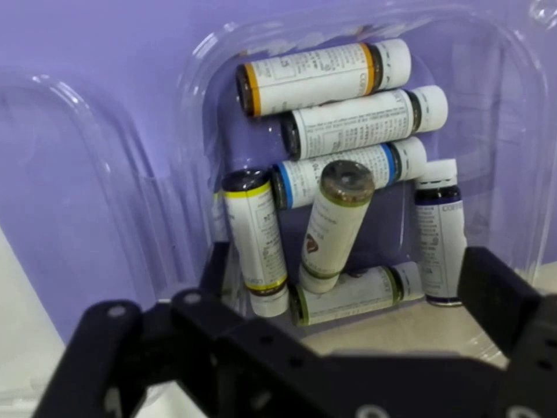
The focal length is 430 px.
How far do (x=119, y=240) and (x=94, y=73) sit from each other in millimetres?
84

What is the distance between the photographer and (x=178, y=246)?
22.9cm

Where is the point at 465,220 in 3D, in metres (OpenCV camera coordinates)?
(0.115, 0.007, 0.266)

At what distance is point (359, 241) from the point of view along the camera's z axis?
0.25 meters

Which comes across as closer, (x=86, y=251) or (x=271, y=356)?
(x=271, y=356)

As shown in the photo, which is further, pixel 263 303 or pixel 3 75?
pixel 263 303

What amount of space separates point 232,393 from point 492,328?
0.09 metres

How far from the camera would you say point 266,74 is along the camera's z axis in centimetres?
18.5

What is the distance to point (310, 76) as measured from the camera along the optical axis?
18.8cm

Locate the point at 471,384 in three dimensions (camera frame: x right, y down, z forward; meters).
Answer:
(0.040, 0.036, 0.089)

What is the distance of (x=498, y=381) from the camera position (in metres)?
0.08

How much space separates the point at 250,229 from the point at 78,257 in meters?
0.09

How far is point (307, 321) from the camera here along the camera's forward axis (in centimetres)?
23.9

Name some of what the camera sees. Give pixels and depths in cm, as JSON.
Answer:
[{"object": "yellow-banded bottle", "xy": [256, 237], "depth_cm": 21.3}, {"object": "green-banded bottle", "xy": [336, 233], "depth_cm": 19.9}]

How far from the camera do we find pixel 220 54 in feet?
0.65

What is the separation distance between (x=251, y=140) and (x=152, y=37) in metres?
0.07

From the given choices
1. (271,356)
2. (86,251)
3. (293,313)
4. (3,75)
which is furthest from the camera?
(293,313)

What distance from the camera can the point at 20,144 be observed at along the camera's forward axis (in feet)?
0.63
